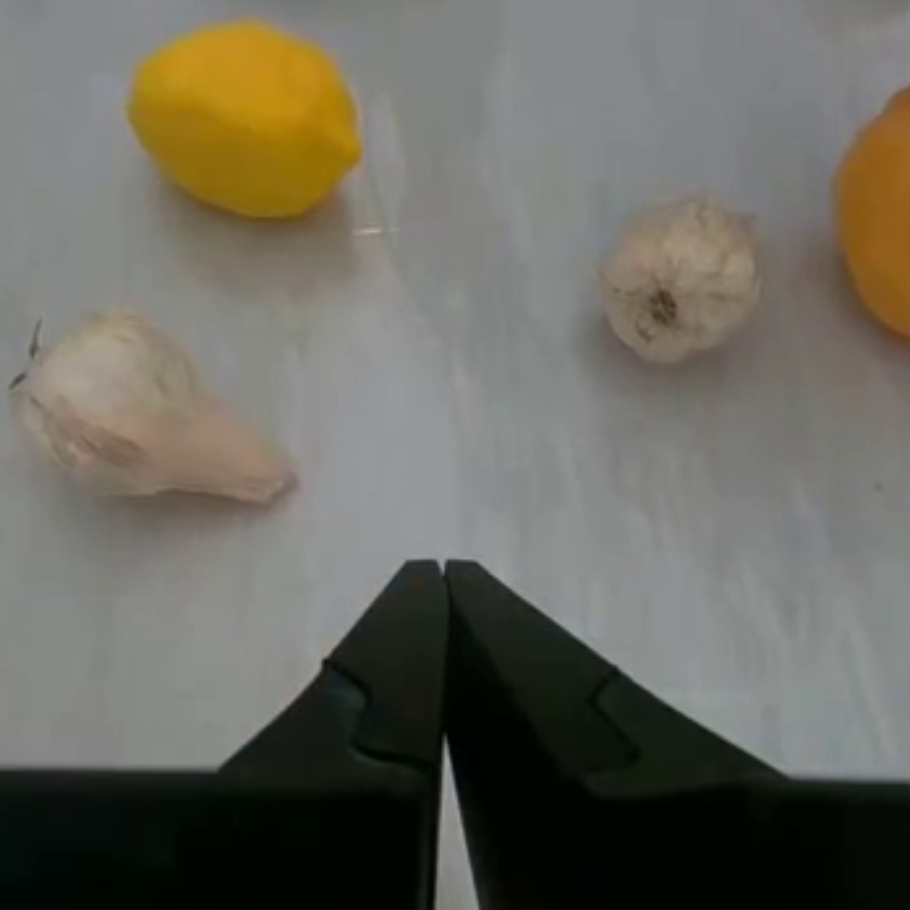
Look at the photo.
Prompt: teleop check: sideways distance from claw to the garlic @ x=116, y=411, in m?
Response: My estimate is 0.066 m left.

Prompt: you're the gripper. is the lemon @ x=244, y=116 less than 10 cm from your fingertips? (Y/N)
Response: N

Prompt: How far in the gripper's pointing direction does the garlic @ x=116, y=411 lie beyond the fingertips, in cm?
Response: 8.2 cm or so.

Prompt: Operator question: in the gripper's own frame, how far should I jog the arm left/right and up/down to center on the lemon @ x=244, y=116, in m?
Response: Go 0.044 m left and 0.058 m up.

